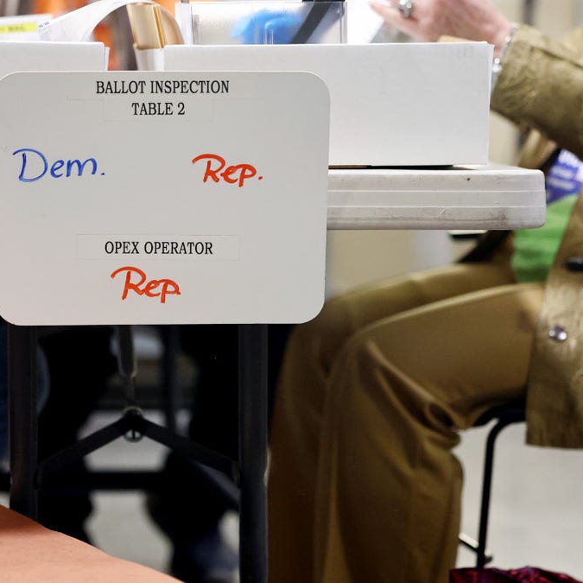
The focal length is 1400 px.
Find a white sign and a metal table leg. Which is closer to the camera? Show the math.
White sign: at (159, 196), depth: about 121.8 cm
Metal table leg: at (22, 418), depth: about 151.1 cm
Compare the depths: 121.8 < 151.1
Closer: white sign
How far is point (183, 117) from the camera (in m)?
1.211
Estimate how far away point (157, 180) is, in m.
1.216
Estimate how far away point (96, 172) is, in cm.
121.3
